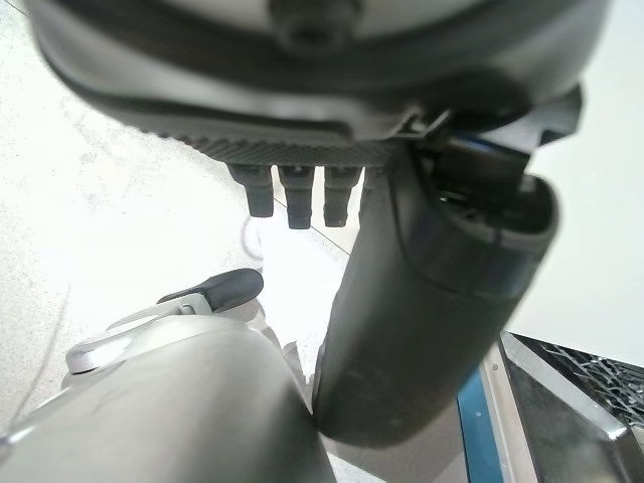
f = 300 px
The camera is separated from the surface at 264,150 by 7.5 centimeters.
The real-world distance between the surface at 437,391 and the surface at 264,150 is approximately 7.1 centimeters.
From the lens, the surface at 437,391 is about 7.2 centimeters away.
